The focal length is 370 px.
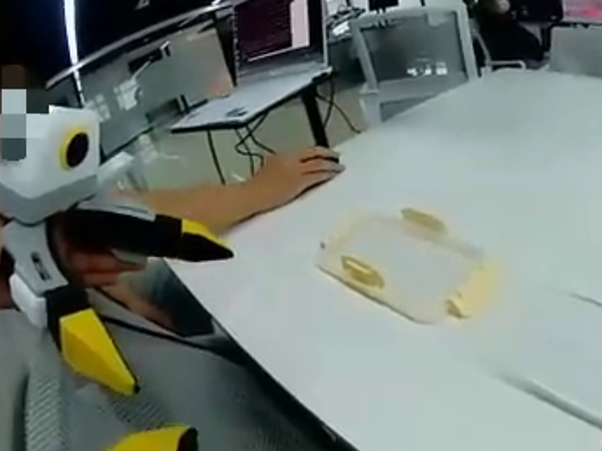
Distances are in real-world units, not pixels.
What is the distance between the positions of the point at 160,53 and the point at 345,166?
5.265 m

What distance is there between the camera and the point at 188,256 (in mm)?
289

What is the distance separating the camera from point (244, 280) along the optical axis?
44.6cm

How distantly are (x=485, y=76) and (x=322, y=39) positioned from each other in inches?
23.63

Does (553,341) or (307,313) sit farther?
(307,313)

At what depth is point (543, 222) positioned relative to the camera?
0.348 m

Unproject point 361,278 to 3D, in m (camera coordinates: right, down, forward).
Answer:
(0.057, 0.051, 0.346)

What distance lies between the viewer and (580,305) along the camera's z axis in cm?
24.2

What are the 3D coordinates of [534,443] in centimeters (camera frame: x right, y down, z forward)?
(14.3, 14.3, 17.1)

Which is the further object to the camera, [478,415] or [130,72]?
[130,72]

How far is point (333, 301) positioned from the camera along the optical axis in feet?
1.185

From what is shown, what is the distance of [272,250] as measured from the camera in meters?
0.482

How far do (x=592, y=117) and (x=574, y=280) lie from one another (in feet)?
1.692

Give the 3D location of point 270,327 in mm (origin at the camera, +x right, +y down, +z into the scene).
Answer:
(-33, 101, 359)

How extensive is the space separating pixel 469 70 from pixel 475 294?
1.255 m

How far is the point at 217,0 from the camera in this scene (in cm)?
470.0

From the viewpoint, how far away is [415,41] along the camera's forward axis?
1.265 metres

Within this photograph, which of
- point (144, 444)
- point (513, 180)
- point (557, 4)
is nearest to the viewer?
point (144, 444)

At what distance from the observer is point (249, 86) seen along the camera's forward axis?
3.015 ft

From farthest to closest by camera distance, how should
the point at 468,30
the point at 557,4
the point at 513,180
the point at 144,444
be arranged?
the point at 557,4
the point at 468,30
the point at 513,180
the point at 144,444

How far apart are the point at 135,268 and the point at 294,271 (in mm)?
196

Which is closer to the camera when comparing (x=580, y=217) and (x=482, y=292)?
(x=482, y=292)

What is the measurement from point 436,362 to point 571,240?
0.207 metres
